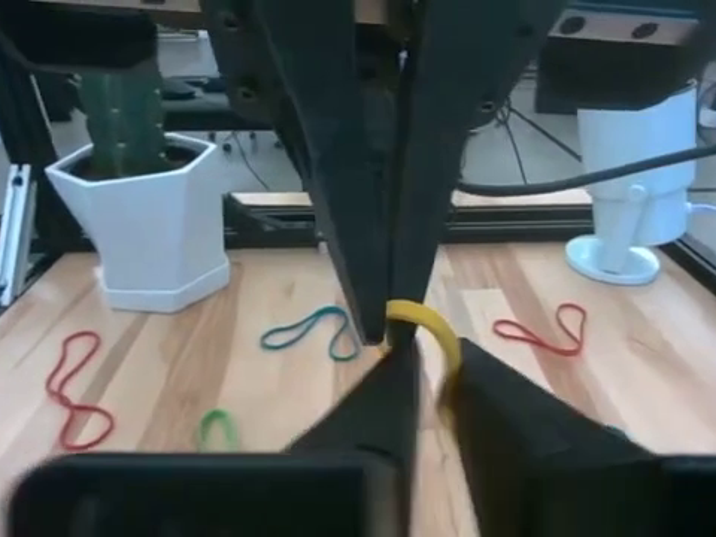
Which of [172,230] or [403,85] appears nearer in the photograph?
[403,85]

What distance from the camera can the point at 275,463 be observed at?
3.6 centimetres

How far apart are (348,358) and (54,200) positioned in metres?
0.39

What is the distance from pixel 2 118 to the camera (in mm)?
505

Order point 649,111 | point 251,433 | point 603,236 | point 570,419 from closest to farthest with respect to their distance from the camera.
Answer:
point 570,419 → point 251,433 → point 649,111 → point 603,236

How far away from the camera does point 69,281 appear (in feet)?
1.75

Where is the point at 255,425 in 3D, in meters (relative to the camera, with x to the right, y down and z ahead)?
(-0.074, 0.114, 0.356)

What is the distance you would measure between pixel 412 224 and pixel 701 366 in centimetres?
42.6

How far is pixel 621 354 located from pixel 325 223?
15.91 inches

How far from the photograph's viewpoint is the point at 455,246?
590mm

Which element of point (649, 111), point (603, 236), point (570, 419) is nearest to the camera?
point (570, 419)

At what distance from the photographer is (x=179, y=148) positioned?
0.49 metres

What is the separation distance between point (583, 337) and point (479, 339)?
0.320ft

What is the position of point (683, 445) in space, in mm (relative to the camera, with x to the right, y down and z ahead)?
(231, 126, 327)

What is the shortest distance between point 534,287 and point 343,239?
46.0 centimetres

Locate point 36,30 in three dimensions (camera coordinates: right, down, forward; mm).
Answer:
(-83, -61, 129)

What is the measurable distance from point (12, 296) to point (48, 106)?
19.7cm

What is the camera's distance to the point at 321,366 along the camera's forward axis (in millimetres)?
409

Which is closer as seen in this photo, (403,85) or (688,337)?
(403,85)

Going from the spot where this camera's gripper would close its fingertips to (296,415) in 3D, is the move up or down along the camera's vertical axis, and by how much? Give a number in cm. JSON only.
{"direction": "down", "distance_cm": 9.0}

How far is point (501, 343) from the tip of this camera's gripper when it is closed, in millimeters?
343

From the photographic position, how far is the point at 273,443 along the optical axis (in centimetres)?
34.1

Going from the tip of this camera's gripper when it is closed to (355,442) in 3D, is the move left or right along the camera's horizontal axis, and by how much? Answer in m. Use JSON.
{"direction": "left", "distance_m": 0.018}

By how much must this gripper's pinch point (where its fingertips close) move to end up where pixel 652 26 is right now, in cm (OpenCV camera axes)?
(5.8, -8.1, 1.0)

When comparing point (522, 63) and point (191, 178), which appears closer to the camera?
point (522, 63)

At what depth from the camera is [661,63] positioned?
129 mm

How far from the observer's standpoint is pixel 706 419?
1.132 ft
